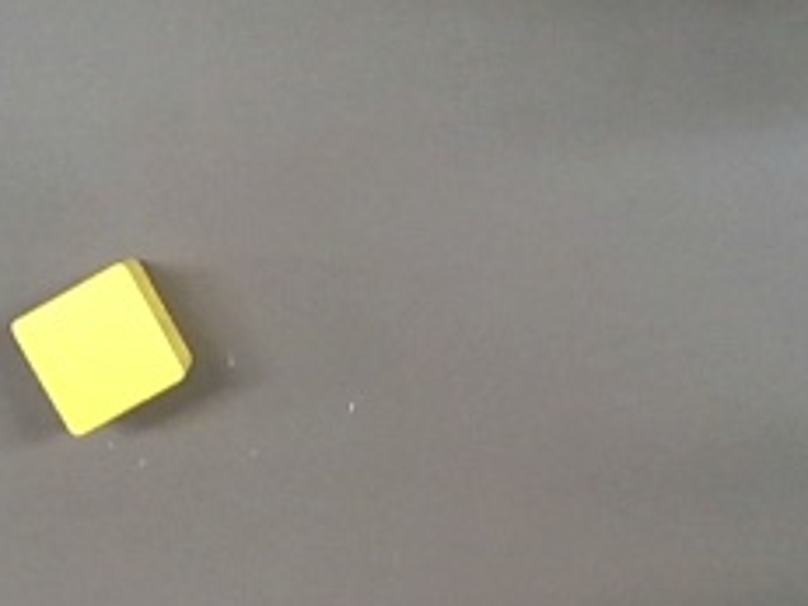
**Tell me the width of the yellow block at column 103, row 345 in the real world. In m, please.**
0.052

